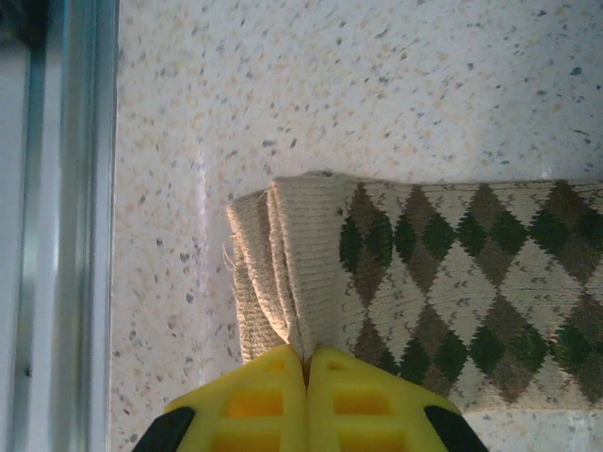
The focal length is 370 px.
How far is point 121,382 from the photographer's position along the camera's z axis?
0.147 m

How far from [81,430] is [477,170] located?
187 millimetres

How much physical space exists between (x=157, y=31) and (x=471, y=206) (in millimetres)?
154

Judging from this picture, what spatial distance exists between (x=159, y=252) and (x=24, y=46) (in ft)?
0.397

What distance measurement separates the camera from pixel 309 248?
97 mm

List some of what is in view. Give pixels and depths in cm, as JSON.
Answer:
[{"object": "metal rail", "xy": [57, 227], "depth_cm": 15.9}]

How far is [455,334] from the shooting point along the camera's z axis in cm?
12.9

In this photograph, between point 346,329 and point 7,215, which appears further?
point 7,215

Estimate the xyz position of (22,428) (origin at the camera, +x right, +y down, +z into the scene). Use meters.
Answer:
(-0.113, 0.080, 0.148)

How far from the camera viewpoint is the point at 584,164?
13.9 cm

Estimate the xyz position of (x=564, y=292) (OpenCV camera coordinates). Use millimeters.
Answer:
(92, 22, 129)

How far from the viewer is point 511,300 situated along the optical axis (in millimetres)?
130

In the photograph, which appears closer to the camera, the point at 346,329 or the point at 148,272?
the point at 346,329

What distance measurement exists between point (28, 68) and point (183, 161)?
0.091m

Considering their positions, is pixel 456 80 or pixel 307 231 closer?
pixel 307 231

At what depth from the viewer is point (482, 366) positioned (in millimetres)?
127

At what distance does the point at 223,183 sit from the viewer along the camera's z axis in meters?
0.153

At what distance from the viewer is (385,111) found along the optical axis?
0.149 metres
